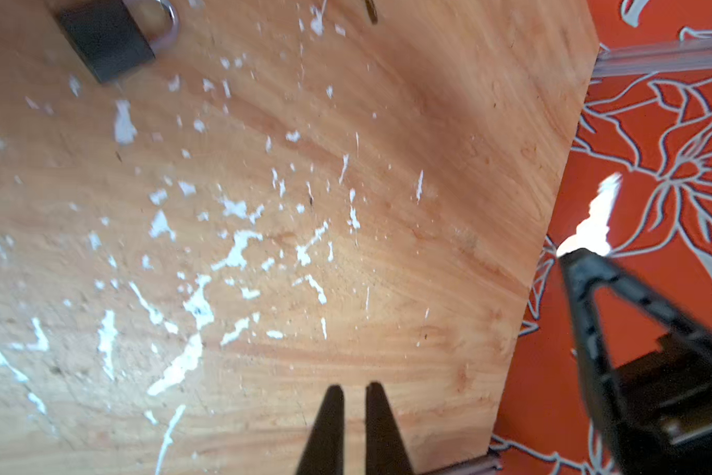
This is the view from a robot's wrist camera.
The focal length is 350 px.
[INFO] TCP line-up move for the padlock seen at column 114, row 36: left by 4.3 inches; up by 3.1 inches
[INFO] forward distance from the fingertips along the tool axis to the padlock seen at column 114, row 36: 4.8 inches
